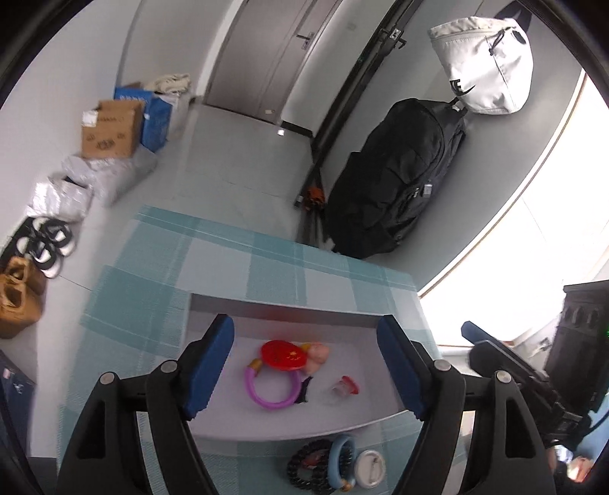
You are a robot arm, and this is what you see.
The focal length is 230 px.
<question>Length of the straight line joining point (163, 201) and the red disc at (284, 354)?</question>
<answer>90.5 centimeters</answer>
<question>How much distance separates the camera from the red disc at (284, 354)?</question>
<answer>19.0 centimeters</answer>
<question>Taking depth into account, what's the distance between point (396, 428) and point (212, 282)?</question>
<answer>25.0 centimeters</answer>
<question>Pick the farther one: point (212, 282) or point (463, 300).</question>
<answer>point (463, 300)</answer>
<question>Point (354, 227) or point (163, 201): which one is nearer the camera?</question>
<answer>point (354, 227)</answer>
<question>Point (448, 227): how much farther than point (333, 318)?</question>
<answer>23.3 centimeters</answer>
